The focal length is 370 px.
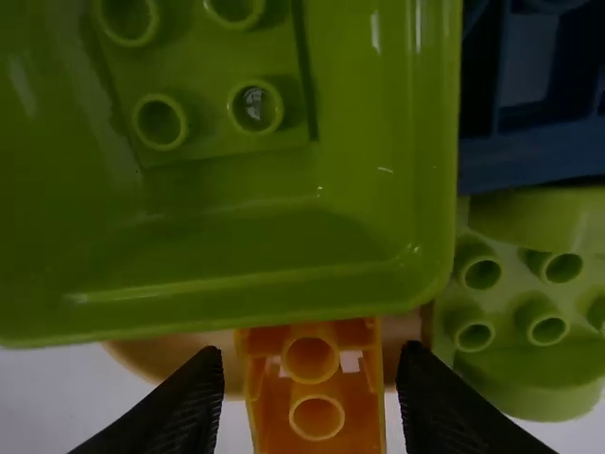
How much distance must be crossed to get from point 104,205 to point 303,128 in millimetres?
37

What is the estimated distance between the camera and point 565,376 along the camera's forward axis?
75 millimetres

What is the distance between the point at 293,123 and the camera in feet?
0.206

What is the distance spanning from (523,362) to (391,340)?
1.11 inches

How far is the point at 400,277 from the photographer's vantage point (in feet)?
0.163

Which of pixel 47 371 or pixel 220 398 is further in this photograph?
pixel 47 371

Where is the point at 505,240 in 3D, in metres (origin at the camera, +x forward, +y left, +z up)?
(0.064, -0.034, -0.002)

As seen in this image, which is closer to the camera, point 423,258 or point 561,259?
point 423,258

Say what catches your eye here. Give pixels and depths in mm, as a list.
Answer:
- yellow block (317, 388): 75 mm

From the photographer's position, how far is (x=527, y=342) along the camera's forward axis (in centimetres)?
7.9

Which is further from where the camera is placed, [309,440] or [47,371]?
[47,371]

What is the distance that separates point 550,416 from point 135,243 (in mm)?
90

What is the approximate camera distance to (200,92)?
0.062 m

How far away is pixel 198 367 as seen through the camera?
0.257ft

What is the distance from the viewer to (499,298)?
0.242 feet

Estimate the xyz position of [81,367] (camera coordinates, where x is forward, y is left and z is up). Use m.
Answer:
(0.122, 0.076, -0.046)

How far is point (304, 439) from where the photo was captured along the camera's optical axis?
0.082 metres
